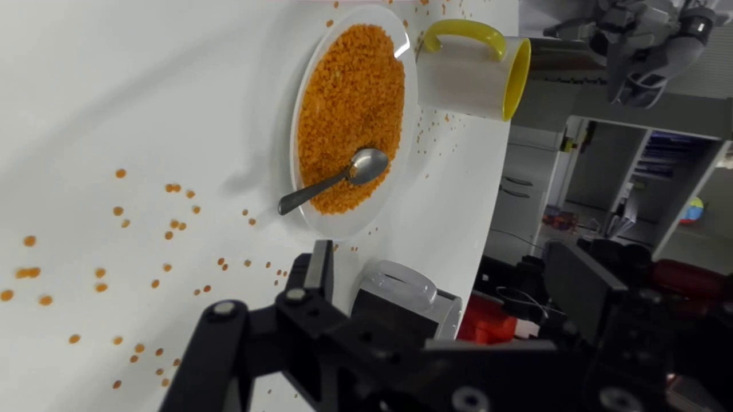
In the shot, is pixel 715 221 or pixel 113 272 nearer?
pixel 113 272

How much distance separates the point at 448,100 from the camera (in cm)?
40.6

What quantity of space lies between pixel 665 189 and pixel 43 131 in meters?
3.049

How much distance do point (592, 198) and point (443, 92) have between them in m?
2.775

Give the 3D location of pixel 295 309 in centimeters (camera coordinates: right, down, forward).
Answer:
(-1.8, 2.9, 10.8)

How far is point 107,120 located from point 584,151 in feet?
9.362

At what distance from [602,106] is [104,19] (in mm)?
2598

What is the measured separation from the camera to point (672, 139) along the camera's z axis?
2.152 metres

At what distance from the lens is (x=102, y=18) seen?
157 mm

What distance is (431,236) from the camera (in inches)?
24.19

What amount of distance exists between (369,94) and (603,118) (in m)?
2.323

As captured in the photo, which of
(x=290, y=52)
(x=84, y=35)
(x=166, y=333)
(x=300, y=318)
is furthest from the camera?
(x=290, y=52)

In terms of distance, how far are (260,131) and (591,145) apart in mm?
2730

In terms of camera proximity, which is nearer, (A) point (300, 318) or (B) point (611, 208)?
(A) point (300, 318)

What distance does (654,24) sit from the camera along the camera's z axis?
0.958 m

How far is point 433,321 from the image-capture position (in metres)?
0.384

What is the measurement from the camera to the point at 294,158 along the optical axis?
0.259 metres

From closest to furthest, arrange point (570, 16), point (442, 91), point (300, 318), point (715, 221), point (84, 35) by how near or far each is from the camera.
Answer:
1. point (300, 318)
2. point (84, 35)
3. point (442, 91)
4. point (570, 16)
5. point (715, 221)

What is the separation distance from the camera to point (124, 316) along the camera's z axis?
20.0 centimetres

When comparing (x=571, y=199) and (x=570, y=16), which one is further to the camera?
(x=571, y=199)

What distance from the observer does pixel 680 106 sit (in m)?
2.107

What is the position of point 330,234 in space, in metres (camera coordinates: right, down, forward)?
(-0.025, 0.024, 0.323)

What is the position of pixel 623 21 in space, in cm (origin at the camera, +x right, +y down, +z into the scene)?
(67.6, -47.3, 100.7)
